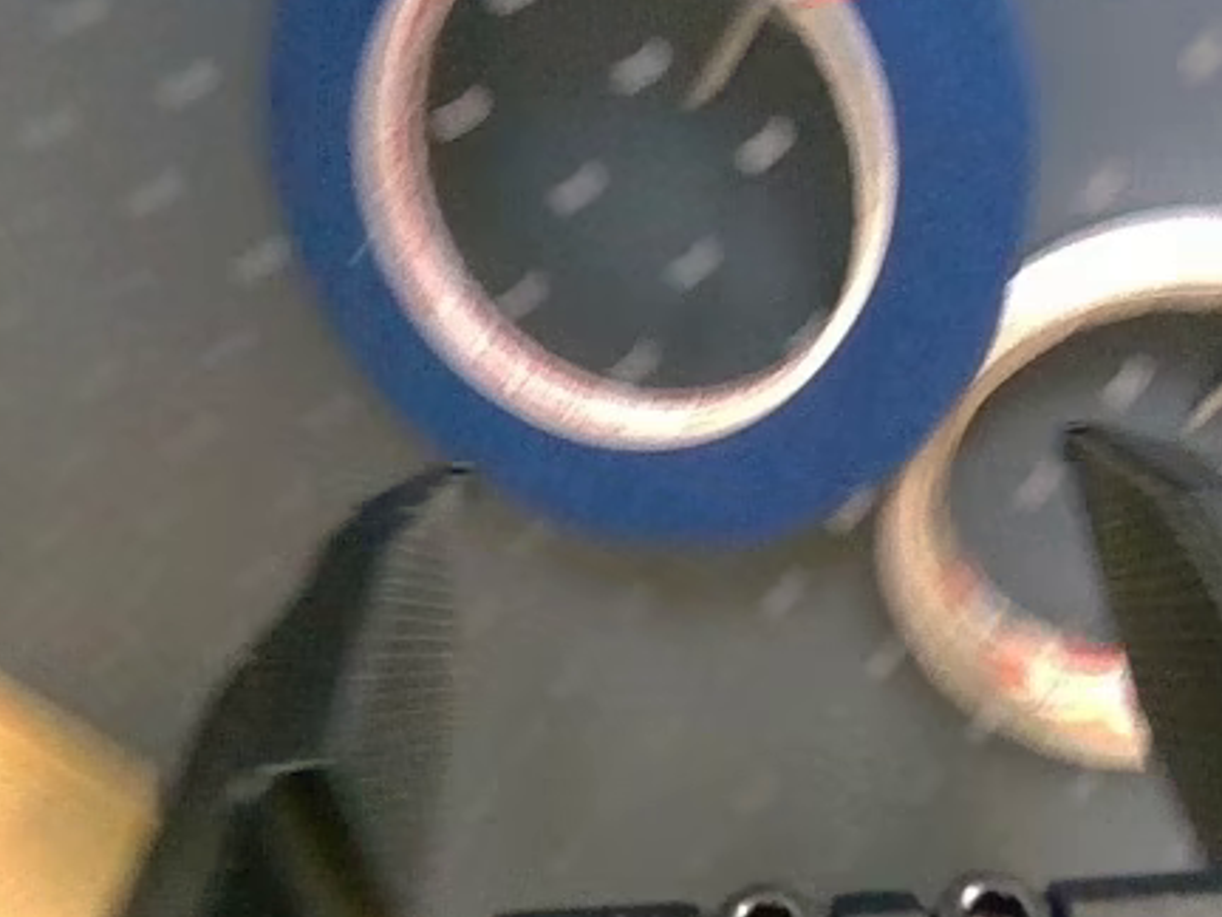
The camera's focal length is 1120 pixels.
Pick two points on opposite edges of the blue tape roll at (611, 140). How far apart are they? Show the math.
Physical size ≈ 14.8 cm
Endpoints: (272, 140), (1031, 140)
Apparent size = 1031 - 272 = 759 px
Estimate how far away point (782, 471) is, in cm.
23.2
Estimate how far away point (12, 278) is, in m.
0.270
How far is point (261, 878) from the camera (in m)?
0.080
